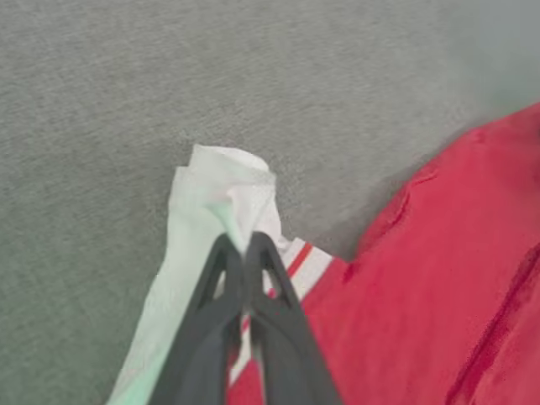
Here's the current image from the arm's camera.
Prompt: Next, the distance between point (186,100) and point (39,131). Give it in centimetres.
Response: 7.3 cm.

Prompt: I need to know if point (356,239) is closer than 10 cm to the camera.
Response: Nope.

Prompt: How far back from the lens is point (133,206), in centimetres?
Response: 17.9 cm.

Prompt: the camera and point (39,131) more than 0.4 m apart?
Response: Nope.

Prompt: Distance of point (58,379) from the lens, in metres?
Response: 0.144 m.

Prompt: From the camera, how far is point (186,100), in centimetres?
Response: 21.2 cm.

